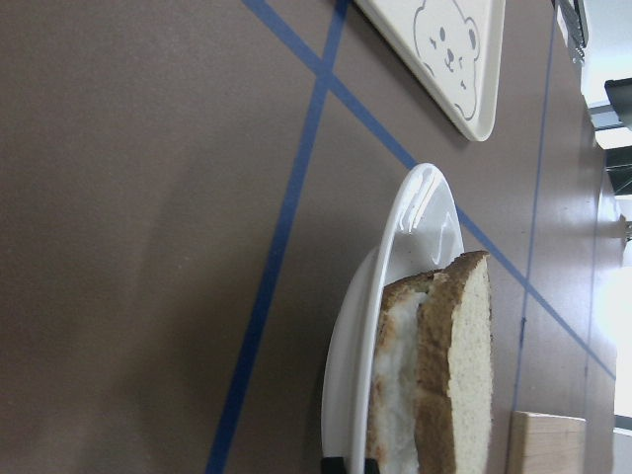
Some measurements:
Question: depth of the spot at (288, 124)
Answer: Around 0.253 meters.

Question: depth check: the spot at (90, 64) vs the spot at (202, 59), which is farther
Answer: The spot at (202, 59).

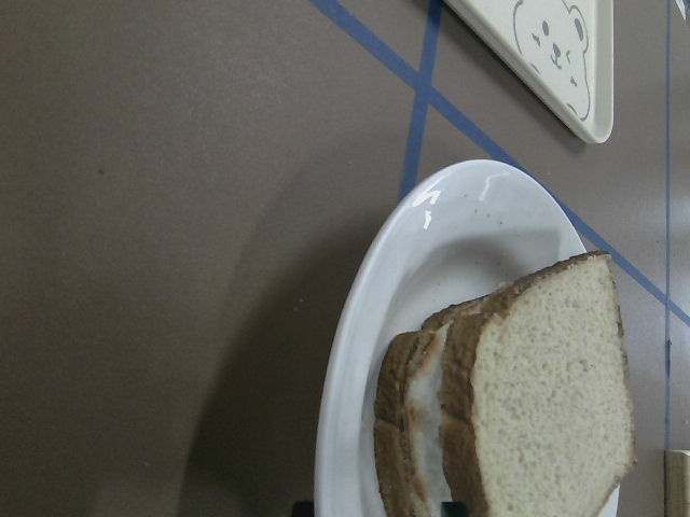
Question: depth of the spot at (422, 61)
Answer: Around 0.244 meters.

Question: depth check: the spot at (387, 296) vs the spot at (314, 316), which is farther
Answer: The spot at (314, 316).

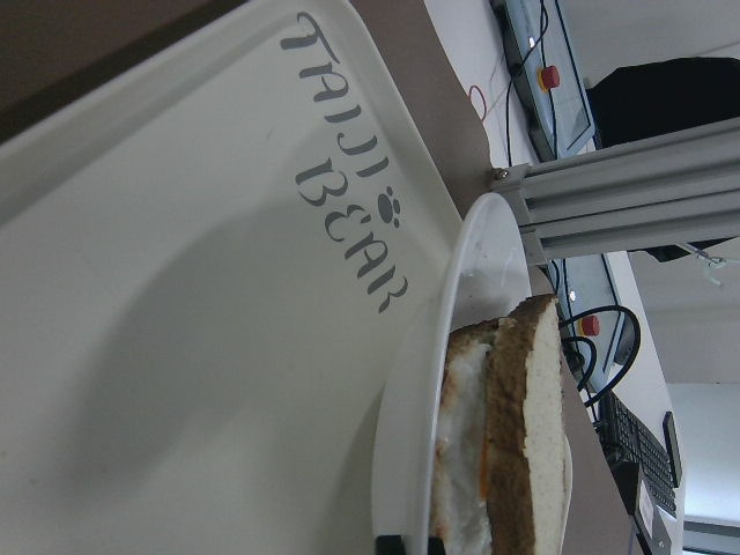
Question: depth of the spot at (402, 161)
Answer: Around 0.289 meters.

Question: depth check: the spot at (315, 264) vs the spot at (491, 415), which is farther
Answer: The spot at (315, 264).

